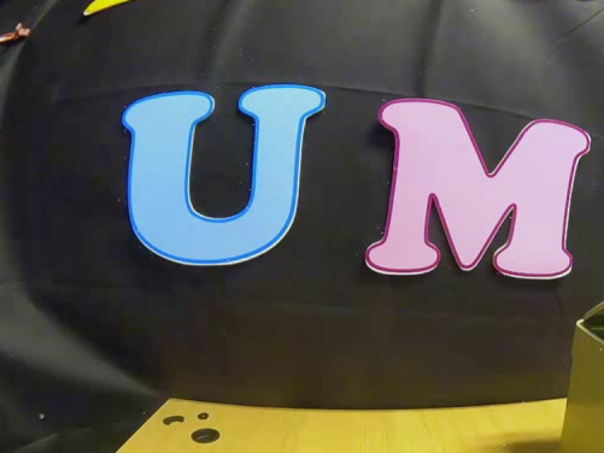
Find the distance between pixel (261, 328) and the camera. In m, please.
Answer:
About 0.611 m from the camera.
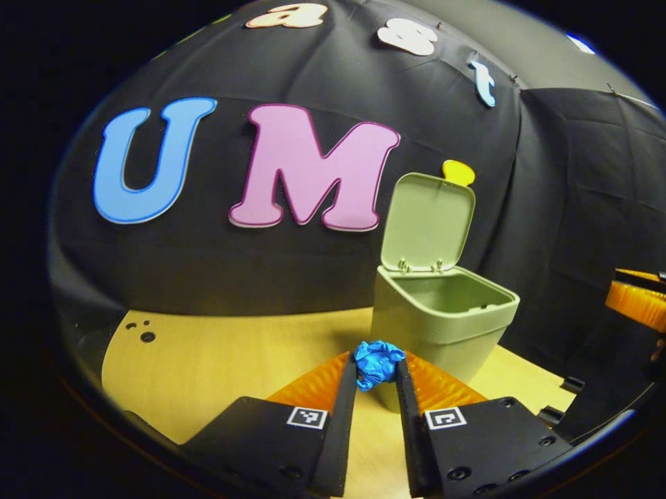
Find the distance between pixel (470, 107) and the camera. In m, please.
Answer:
About 0.461 m from the camera.
